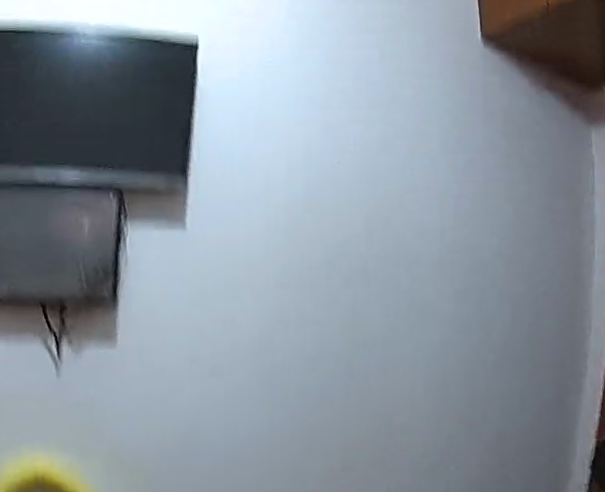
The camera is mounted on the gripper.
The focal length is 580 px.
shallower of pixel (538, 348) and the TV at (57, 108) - The TV at (57, 108)
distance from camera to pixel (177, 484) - 1.47 m
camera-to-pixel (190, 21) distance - 1.61 m
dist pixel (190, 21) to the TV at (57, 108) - 0.49 m
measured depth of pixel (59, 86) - 1.37 m
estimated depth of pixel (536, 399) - 2.03 m
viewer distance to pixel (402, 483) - 1.77 m
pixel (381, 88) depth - 1.84 m
